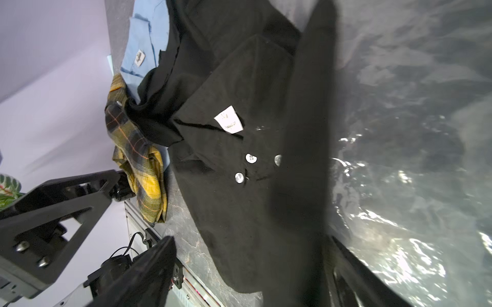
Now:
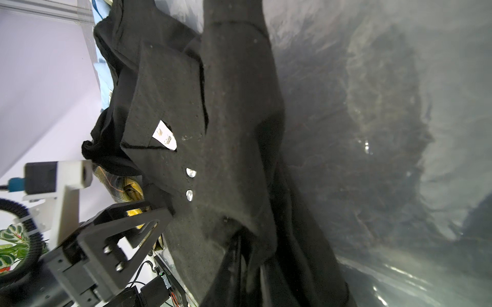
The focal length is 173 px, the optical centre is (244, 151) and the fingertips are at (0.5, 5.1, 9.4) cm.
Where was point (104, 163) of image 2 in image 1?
[143, 127]
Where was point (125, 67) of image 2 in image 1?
[188, 35]
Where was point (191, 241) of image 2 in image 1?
[230, 218]
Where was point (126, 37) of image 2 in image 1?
[202, 5]
